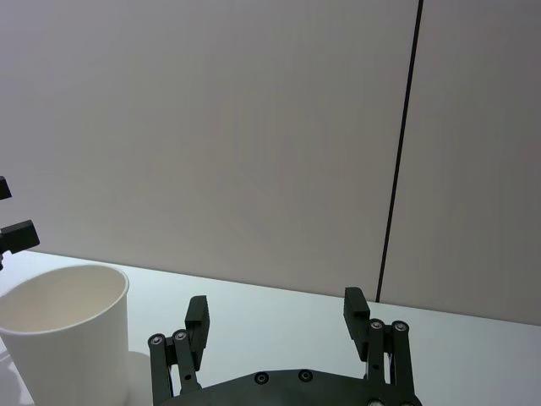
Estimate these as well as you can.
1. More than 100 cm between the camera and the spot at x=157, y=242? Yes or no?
No
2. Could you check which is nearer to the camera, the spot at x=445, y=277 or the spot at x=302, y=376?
The spot at x=302, y=376
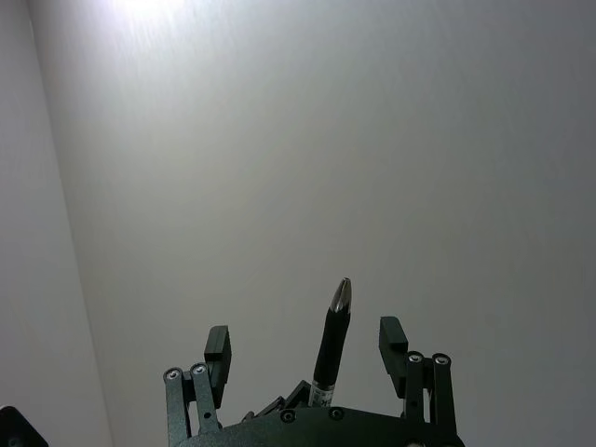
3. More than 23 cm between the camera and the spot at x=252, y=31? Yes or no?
Yes
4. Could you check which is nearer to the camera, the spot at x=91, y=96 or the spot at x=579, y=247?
The spot at x=579, y=247
